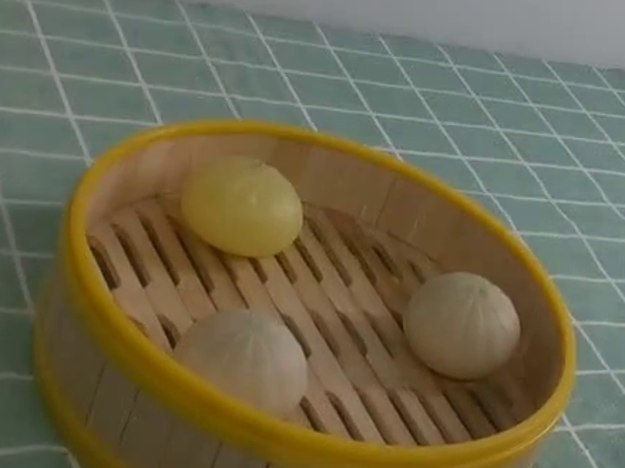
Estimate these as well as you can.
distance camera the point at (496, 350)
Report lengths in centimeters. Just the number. 55.6
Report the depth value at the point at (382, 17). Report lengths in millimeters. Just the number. 905
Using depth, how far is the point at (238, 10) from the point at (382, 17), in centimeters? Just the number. 10.3
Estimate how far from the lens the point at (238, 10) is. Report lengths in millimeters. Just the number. 868
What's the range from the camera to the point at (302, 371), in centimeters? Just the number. 49.2
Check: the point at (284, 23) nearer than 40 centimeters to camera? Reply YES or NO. NO
